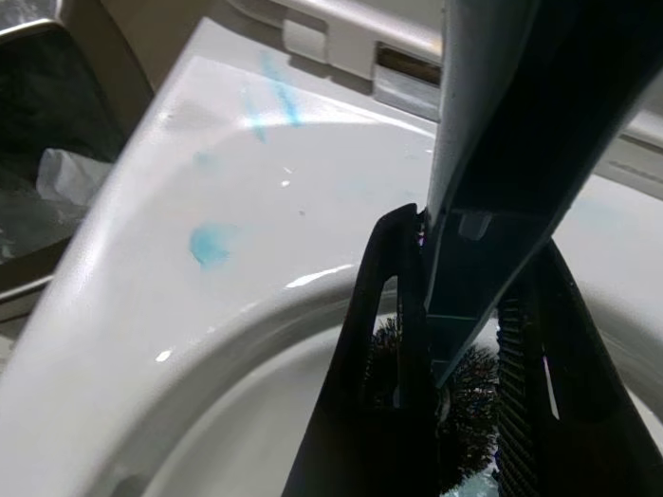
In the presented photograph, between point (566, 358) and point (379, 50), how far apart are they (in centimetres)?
18.6

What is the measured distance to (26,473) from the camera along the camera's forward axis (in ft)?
0.757

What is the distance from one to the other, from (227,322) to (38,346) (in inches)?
2.81

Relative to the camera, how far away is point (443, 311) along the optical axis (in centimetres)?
10.0

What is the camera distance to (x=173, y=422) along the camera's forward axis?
26.7 centimetres

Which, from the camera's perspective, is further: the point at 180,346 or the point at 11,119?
the point at 11,119

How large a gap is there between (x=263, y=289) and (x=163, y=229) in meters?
0.049

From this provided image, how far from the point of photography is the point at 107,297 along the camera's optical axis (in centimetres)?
25.2

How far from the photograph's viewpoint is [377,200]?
257mm

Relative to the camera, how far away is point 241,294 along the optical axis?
0.817ft

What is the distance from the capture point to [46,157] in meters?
0.558

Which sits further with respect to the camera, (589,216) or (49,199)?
(49,199)

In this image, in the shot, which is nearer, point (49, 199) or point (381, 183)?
point (381, 183)

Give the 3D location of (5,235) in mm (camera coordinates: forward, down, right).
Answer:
(437, -9, -217)

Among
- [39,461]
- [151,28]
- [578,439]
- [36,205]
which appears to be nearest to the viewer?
[578,439]

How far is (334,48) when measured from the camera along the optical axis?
25.6 centimetres

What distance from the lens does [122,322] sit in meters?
0.248

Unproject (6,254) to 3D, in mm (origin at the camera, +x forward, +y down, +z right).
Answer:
(428, 4, -212)

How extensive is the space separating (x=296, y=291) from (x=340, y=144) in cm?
6.6

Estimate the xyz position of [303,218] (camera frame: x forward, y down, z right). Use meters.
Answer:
(0.257, -0.012, -0.010)

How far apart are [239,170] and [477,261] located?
194 mm

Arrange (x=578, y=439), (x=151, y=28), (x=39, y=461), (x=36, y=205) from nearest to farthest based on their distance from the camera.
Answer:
1. (x=578, y=439)
2. (x=39, y=461)
3. (x=36, y=205)
4. (x=151, y=28)

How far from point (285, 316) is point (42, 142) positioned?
1.285 ft
